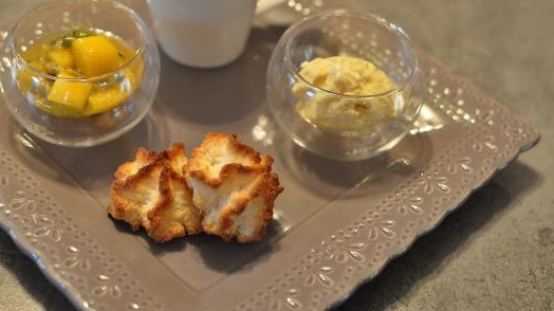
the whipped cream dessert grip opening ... 44 mm
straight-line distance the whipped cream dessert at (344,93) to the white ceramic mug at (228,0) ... 69 mm
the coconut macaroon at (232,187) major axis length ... 47 mm
